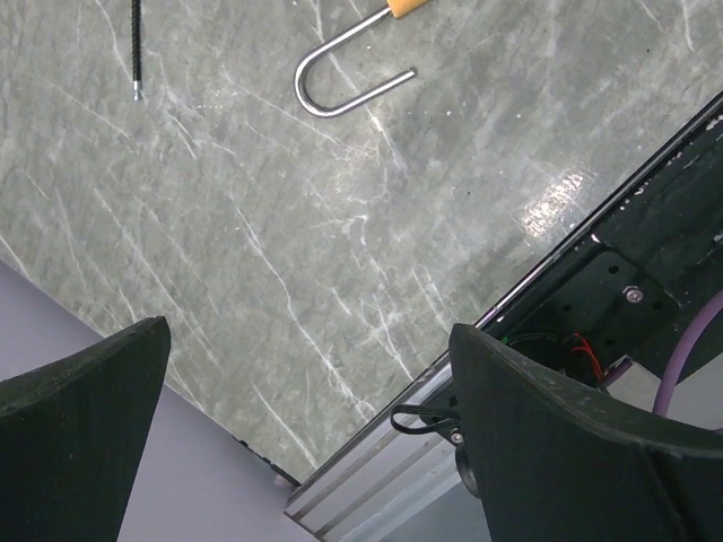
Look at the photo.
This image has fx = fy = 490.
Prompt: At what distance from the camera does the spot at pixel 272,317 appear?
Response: about 16 inches

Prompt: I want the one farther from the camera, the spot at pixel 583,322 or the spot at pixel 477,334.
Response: the spot at pixel 583,322

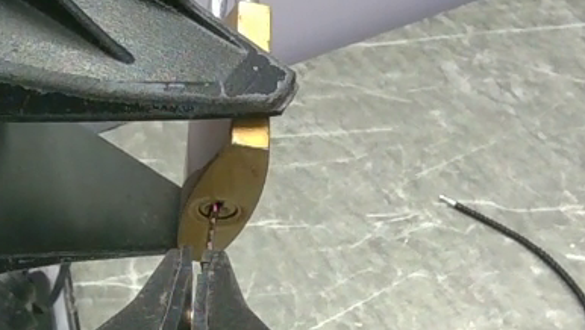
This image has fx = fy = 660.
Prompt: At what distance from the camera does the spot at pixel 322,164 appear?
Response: about 24 inches

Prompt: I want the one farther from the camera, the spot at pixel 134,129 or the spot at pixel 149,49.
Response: the spot at pixel 134,129

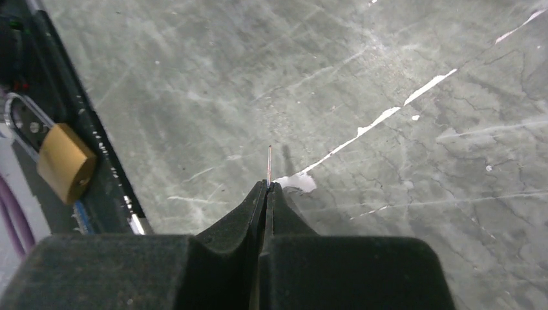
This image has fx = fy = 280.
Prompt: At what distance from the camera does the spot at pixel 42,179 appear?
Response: about 11 inches

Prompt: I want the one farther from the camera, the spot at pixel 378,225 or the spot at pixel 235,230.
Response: the spot at pixel 378,225

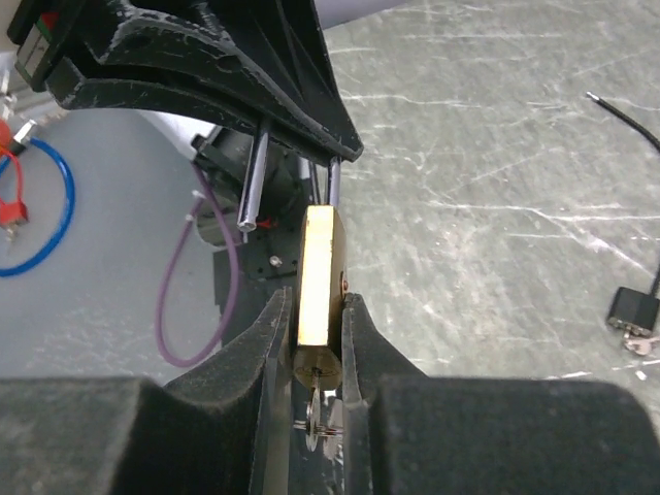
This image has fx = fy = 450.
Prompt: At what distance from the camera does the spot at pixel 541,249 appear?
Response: about 17 inches

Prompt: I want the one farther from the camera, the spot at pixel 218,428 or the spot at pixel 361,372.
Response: the spot at pixel 361,372

